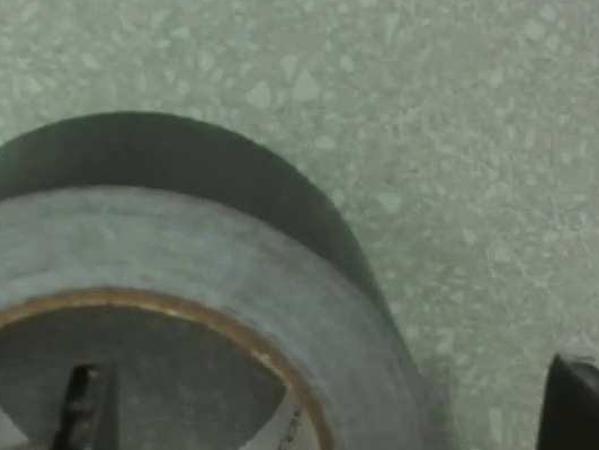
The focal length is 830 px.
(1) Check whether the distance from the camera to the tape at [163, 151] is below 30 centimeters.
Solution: Yes.
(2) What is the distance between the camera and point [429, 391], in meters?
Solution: 0.208 meters.
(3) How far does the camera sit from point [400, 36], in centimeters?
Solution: 17.4 centimeters.
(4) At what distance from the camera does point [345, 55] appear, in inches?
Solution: 6.8 inches.
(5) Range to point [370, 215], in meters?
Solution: 0.188 meters.
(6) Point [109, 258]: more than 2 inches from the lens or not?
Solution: Yes.
